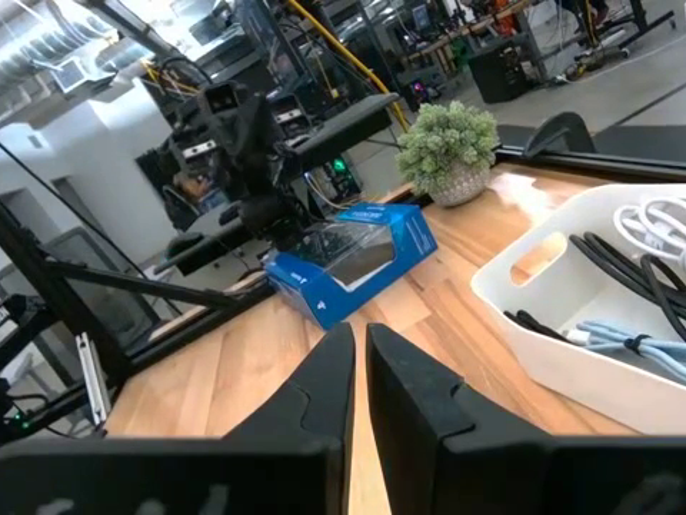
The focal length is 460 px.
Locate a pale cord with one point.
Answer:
(658, 351)

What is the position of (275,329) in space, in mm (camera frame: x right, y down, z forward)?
(-94, 99, 634)

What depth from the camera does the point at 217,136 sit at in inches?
22.13

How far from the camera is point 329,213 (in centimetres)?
75.1

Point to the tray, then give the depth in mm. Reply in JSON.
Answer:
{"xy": [538, 309], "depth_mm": 352}

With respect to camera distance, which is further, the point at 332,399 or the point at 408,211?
the point at 408,211

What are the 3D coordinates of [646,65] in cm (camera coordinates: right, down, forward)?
(225.2, -142.9, 357.9)

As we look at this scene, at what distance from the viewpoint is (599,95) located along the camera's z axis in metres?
3.54

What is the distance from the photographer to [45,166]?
4.57 meters

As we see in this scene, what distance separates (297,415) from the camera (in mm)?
63

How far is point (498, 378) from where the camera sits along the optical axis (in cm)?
35.0

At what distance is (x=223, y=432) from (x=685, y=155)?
248.4cm

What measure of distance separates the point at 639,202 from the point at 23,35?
480.5cm

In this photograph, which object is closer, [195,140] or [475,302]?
[475,302]

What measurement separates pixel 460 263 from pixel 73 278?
0.58 m

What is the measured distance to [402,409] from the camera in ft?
0.27

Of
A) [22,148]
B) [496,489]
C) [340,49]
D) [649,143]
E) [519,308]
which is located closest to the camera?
[496,489]

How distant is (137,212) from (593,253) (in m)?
5.26

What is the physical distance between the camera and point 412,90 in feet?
17.37
